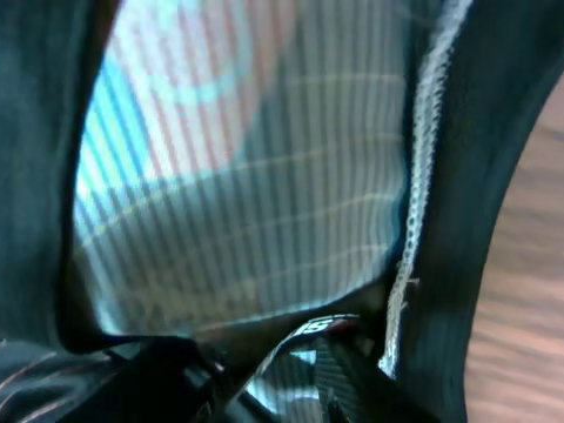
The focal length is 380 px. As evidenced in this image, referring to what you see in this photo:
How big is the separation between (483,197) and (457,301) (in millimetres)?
26

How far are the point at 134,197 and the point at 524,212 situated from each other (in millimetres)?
72

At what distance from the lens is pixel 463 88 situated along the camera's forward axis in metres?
0.063

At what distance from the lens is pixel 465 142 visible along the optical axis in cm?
6.8

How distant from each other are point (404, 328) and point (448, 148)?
0.043 metres

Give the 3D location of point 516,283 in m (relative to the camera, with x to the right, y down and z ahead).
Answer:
(0.052, 0.016, 0.088)

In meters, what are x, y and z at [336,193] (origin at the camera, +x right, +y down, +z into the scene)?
(0.009, -0.003, 0.067)

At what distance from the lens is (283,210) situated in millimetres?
65

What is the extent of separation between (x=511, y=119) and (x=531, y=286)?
43 mm

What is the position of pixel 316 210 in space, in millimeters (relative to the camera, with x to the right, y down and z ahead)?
(6, 0, 67)

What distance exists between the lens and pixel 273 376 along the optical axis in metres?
0.085

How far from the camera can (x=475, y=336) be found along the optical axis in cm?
9.9

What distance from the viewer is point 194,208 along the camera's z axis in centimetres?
6.1

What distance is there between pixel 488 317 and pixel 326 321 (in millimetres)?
44

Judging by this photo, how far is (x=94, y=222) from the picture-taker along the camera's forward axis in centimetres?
6.0

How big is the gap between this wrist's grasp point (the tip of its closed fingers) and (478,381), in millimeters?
66

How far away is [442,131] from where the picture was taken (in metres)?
0.068

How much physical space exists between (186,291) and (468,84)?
58 millimetres

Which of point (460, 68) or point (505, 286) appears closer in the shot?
point (460, 68)

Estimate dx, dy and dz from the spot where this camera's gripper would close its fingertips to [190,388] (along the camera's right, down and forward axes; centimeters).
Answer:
(-0.7, -0.4, -3.1)

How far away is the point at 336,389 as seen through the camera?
0.215ft

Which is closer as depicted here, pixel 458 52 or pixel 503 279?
pixel 458 52

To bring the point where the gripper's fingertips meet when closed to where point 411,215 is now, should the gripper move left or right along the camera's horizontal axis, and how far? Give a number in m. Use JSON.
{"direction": "right", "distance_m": 0.034}
